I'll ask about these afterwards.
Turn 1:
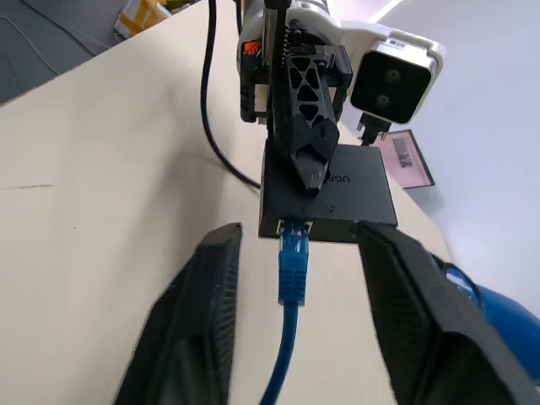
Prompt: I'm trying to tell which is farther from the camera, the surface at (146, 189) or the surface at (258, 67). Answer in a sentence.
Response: That would be the surface at (146, 189).

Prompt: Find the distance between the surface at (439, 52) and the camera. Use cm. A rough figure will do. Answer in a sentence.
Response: I'd say 18 centimetres.

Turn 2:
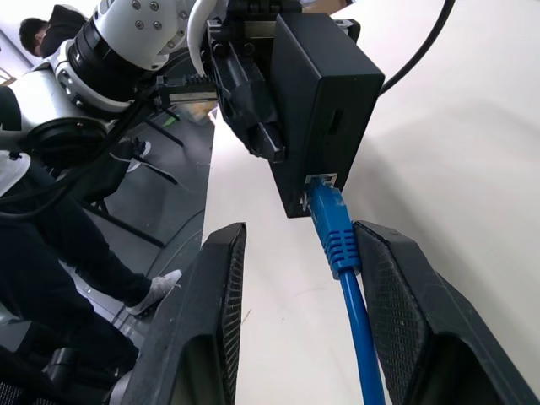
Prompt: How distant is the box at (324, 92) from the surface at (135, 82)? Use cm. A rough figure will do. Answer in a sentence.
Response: My estimate is 19 centimetres.

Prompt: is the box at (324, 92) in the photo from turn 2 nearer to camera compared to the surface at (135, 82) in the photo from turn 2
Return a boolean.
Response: True

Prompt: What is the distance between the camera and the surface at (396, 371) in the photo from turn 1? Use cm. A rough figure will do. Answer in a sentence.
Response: The depth is 7 centimetres.

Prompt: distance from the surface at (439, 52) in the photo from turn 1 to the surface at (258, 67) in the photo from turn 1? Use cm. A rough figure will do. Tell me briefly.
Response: Estimated: 10 centimetres.

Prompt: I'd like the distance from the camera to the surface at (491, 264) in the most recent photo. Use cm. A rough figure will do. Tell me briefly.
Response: Close to 17 centimetres.

